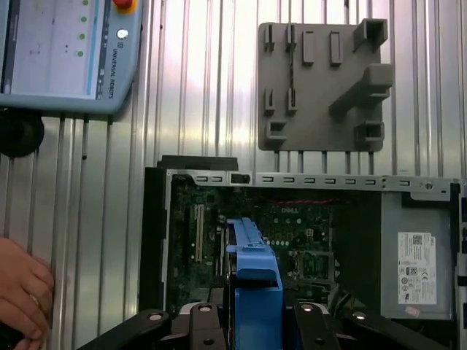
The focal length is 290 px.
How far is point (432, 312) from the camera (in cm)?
31.2
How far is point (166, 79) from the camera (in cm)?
48.8
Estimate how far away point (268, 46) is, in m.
0.480
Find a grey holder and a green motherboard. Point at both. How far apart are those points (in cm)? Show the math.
Grey holder: pixel (325, 84), depth: about 48.3 cm
Green motherboard: pixel (294, 222), depth: about 45.7 cm
Offset across the image: about 23.5 cm
Depth offset = 48.3 - 45.7 = 2.6 cm
Total distance = sqrt(offset across the image^2 + depth offset^2) = sqrt(23.5^2 + 2.6^2) = 23.6 cm
